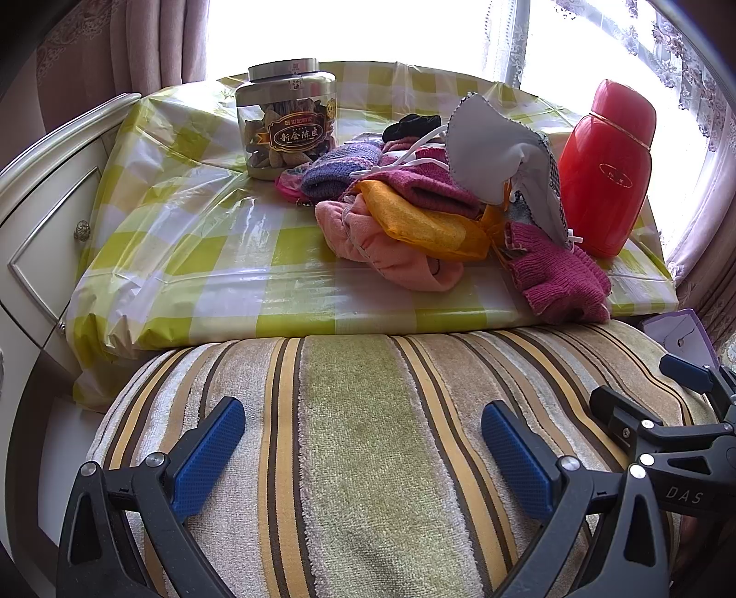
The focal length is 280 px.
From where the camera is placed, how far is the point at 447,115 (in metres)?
0.509

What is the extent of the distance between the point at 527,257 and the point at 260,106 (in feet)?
1.084

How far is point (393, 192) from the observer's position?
0.188 meters

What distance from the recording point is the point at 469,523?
7.2cm

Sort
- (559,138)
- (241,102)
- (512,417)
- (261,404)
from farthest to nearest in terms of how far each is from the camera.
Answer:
(559,138), (241,102), (261,404), (512,417)

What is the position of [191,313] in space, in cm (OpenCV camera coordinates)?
(-13.7, -0.3, 19.7)

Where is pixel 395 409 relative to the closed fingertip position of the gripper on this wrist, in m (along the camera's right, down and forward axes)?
(0.014, 0.004, -0.015)

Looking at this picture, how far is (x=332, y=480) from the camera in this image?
3.51 inches

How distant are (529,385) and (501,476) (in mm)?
61

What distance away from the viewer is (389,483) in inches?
3.47

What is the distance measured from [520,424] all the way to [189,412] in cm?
14.5

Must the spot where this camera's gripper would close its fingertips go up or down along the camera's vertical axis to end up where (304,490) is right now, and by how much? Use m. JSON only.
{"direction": "down", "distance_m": 0.026}

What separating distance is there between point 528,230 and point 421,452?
0.655ft

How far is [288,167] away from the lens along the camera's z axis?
321 mm

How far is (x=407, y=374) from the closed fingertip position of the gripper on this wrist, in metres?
0.023

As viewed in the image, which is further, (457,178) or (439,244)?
(457,178)

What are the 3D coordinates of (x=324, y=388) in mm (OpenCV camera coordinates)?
(-17, 32, 125)

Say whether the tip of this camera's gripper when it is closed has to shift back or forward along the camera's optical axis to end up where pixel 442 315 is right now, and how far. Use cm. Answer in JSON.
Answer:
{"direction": "forward", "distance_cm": 7.2}

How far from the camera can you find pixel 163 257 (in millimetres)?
233

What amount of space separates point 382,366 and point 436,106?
0.644m

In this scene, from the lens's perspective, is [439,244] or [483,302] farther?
[483,302]

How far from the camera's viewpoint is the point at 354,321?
0.198m

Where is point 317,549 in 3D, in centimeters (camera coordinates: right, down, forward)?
(-1.4, 7.3, 6.7)

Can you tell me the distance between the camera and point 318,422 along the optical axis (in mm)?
110

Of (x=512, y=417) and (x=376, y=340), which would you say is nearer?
(x=512, y=417)

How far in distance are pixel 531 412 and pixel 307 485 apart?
10.6 cm

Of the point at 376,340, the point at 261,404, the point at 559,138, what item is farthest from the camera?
the point at 559,138
